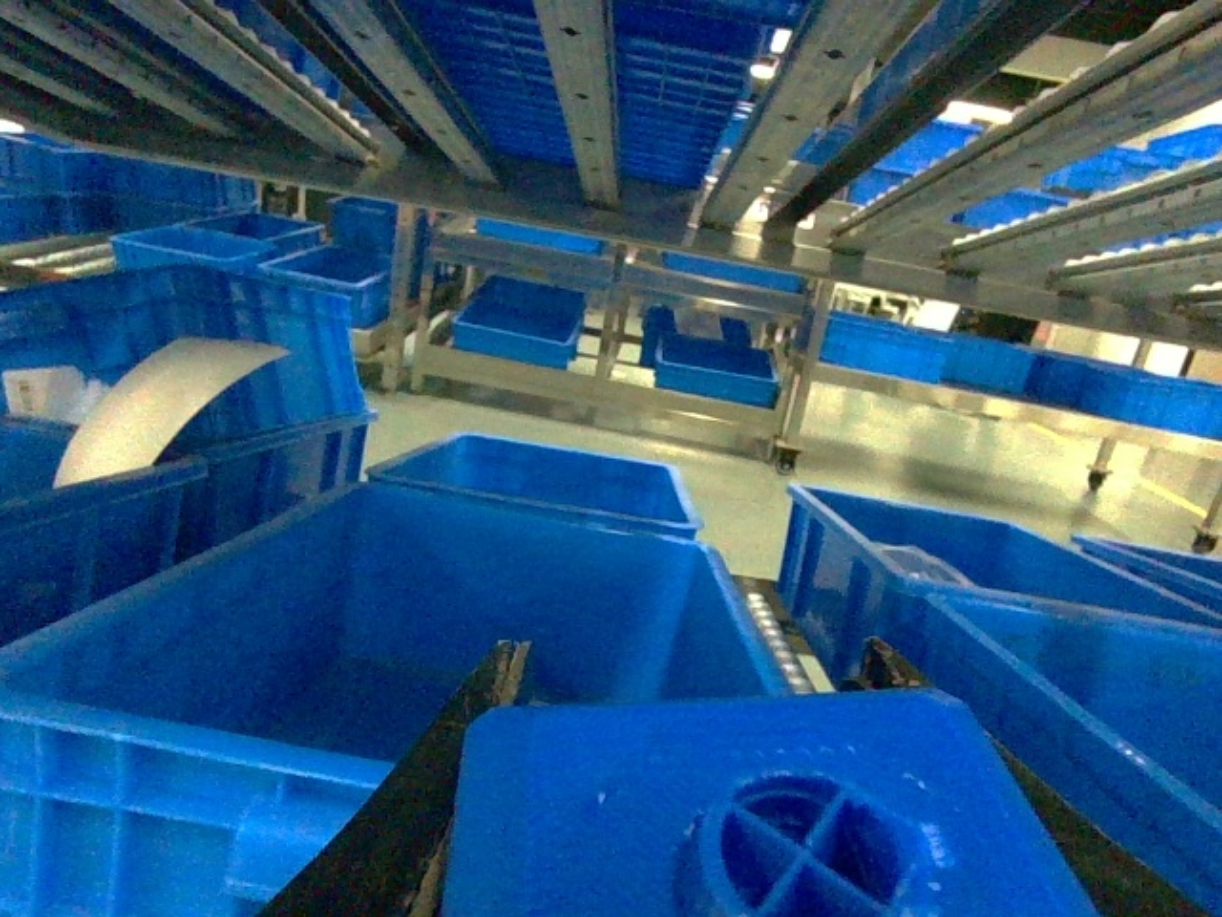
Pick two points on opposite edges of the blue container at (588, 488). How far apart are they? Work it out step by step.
Actual span ≈ 31.4 cm
Edges: (400, 458), (693, 505)
Span in pixels = sqrt((693 - 400)^2 + (505 - 458)^2) = 297 px
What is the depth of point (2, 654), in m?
0.275
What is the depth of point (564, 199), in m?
0.940
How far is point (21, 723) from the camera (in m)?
0.246
